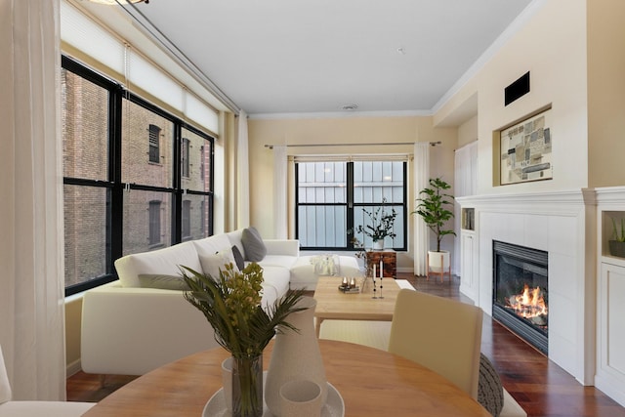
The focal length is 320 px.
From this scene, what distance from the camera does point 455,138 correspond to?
17.5 feet

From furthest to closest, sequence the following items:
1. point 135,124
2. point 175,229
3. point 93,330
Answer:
1. point 175,229
2. point 135,124
3. point 93,330

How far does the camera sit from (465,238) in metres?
4.04

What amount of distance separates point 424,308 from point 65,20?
3.08m

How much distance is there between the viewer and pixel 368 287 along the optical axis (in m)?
2.92

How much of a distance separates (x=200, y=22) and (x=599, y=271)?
3556 mm

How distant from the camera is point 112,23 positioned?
2.70 metres

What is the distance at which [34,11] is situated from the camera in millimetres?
1670

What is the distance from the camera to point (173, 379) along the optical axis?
2.99 ft

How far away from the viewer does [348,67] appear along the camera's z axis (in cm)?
368

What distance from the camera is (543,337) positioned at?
2490 mm

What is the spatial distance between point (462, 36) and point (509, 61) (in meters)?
0.49

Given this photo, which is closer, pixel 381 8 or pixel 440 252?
pixel 381 8

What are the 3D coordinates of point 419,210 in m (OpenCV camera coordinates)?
(1.72, 0.03, 5.15)

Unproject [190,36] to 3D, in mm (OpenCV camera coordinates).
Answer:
(-1158, -1637, 3049)

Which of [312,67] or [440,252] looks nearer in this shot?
[312,67]

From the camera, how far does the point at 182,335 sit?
1957 mm

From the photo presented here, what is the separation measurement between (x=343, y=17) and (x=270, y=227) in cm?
361

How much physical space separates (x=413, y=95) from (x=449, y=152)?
1311 millimetres

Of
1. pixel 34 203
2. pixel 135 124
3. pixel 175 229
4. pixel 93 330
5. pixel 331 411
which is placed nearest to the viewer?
pixel 331 411

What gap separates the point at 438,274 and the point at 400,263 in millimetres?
635

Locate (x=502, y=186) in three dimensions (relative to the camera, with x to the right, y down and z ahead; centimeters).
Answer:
(189, -22, 319)

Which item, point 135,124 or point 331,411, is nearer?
point 331,411
